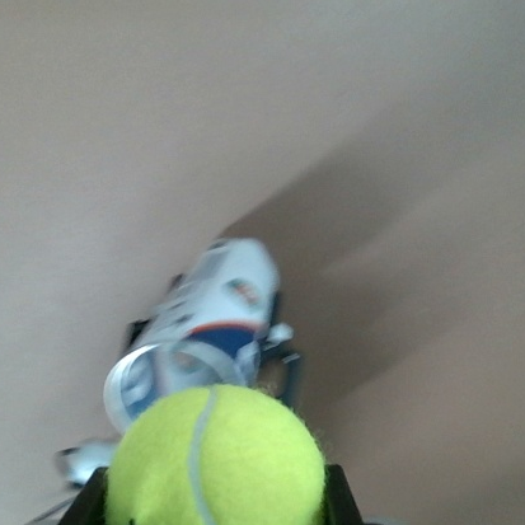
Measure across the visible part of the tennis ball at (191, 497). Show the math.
True span ~ 5.6 cm
Edges: (107, 497), (322, 497)
Span in pixels = 322 - 107 = 215 px
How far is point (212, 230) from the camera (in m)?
0.440
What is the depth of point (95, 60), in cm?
38.9
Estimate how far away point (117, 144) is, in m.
0.415
